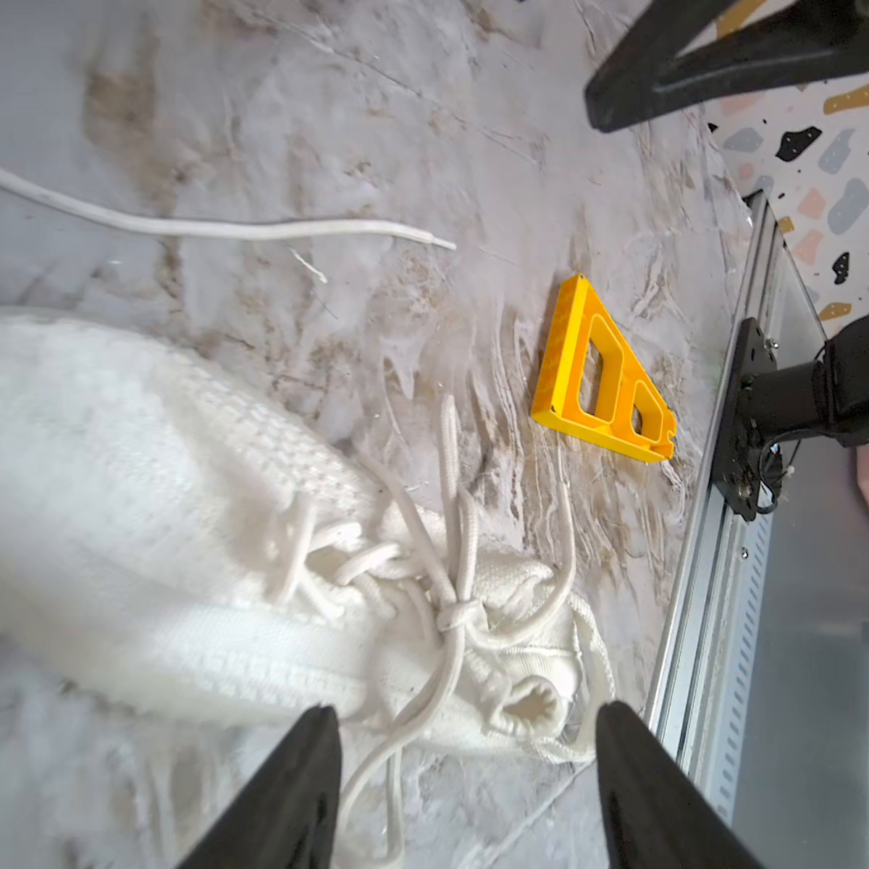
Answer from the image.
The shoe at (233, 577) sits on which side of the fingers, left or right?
left
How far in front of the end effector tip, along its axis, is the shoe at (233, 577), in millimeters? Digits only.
45
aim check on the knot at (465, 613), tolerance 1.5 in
Yes
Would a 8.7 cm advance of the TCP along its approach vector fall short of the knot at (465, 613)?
No
